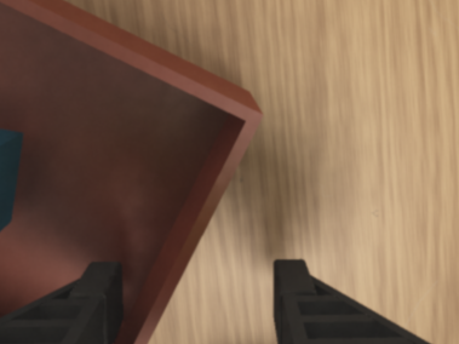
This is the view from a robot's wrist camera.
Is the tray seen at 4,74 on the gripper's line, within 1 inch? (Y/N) N
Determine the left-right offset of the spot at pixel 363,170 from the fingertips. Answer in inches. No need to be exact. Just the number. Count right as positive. 2
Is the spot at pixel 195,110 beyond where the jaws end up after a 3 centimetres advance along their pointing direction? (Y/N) N
